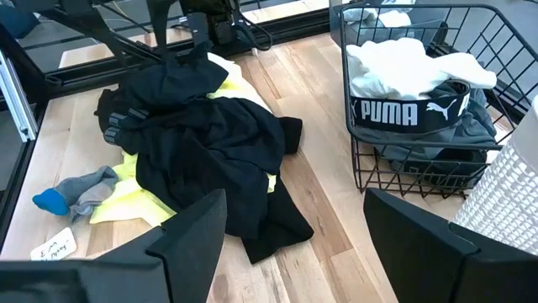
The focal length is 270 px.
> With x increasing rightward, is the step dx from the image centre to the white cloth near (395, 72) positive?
yes
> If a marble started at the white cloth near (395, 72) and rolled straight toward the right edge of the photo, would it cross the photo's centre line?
no
